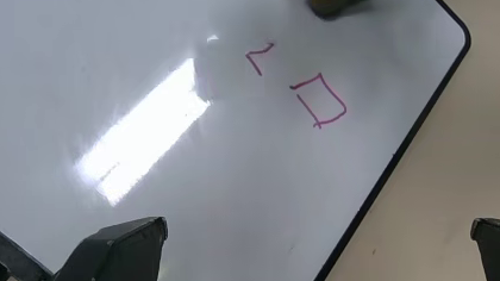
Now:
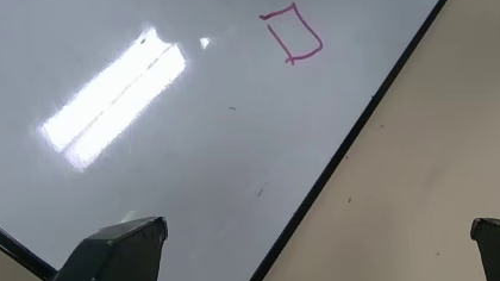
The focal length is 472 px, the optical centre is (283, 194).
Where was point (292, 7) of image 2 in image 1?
[318, 77]
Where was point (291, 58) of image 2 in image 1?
[318, 123]
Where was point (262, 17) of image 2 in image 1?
[292, 87]
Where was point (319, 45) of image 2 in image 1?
[344, 110]
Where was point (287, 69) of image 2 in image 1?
[313, 133]
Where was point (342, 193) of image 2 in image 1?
[366, 246]
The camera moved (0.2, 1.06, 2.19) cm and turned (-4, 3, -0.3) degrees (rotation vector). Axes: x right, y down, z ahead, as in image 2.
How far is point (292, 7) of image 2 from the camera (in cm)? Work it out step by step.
Match in image 1: (318, 77)
Lens distortion: small
Without the rotation = (318, 77) rotated by (4, -3, 0.3) degrees = (294, 42)
Shift in y = 42 - 7 = 35 px
Pixels from centre = 42 - 194 = -152 px
Depth = (focal length * move down - pixels from centre * move ahead) / shift = (472 * 1.06 - (-152) * 2.19) / 35 = (500.32 - (-332.88)) / 35 = 833.2 / 35 = 23.8 cm
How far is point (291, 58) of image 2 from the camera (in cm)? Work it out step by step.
Match in image 1: (318, 123)
Lens distortion: small
Without the rotation = (318, 123) rotated by (4, -3, 0.3) degrees = (294, 89)
Shift in y = 89 - 58 = 31 px
Pixels from centre = 89 - 194 = -105 px
Depth = (focal length * move down - pixels from centre * move ahead) / shift = (472 * 1.06 - (-105) * 2.19) / 31 = (500.32 - (-229.95)) / 31 = 730.27 / 31 = 23.6 cm
